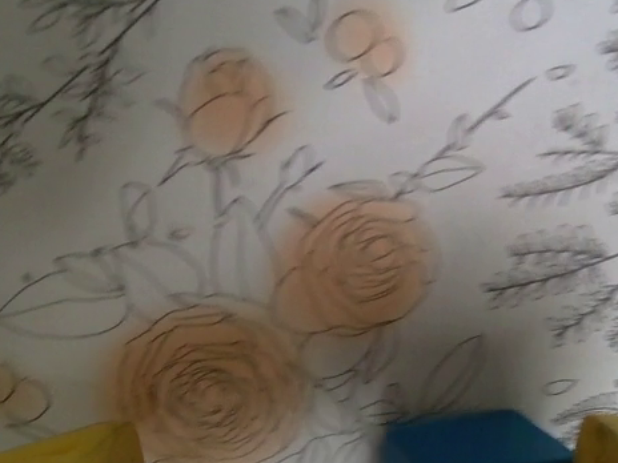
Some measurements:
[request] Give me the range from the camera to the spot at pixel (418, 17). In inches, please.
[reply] 3.6 inches or so.
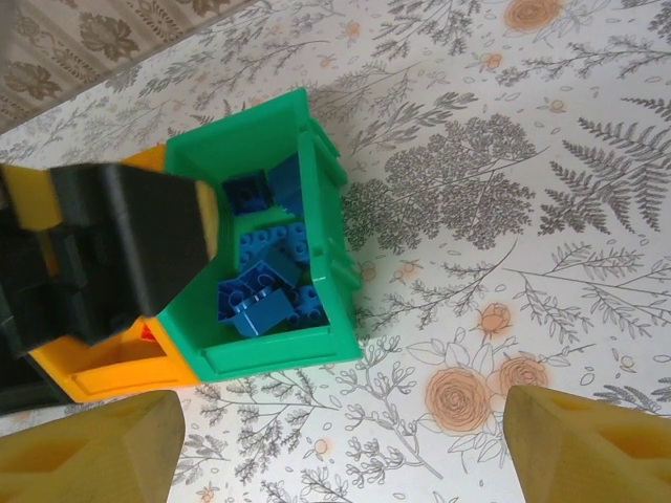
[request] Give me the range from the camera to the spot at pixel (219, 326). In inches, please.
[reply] 12.1 inches or so.
